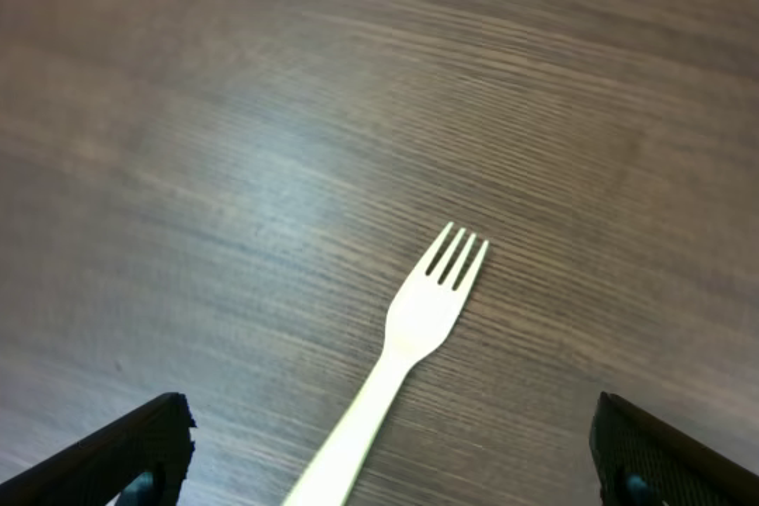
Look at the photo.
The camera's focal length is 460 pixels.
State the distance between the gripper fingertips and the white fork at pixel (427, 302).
around 9.5 cm
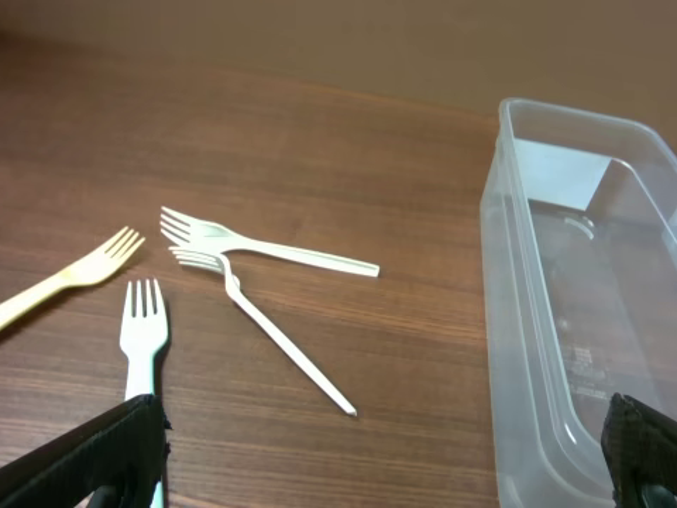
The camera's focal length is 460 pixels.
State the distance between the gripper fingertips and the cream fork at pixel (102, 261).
around 28.9 cm
